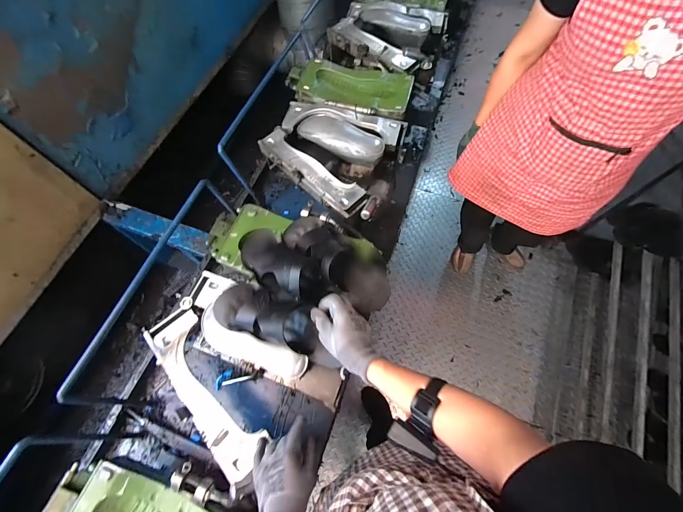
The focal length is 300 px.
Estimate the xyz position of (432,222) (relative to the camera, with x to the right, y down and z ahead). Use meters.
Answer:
(0.519, -0.192, 1.721)

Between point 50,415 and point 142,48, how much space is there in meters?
1.410

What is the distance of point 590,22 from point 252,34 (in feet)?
5.374

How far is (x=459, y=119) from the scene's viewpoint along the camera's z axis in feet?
6.750

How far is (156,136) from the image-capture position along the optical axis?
1181 mm

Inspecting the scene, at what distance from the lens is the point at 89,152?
0.981 meters

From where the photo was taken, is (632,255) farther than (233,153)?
No

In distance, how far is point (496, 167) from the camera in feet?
3.189

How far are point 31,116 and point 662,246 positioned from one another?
2157 mm

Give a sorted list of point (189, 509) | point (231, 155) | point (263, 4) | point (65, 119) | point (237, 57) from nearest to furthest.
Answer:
1. point (189, 509)
2. point (65, 119)
3. point (263, 4)
4. point (237, 57)
5. point (231, 155)

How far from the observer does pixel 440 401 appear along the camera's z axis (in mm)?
422

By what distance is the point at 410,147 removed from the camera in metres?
1.069

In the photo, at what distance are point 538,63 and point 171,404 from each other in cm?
130.8

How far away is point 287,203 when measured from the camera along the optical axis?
98.2 cm

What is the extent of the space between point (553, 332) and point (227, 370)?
1486 mm

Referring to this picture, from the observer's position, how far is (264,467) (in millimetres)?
516

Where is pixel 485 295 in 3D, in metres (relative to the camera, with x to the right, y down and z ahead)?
(0.731, 0.200, 1.523)

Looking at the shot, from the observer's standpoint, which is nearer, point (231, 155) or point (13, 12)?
point (13, 12)

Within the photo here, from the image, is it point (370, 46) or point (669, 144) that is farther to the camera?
point (669, 144)

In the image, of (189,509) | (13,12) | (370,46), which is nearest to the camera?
(189,509)

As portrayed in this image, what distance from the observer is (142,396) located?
0.761 metres

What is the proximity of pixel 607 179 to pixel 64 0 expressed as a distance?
153.3 cm

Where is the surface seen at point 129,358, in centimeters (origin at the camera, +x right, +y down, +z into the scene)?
(-101.3, 48.9, 144.2)
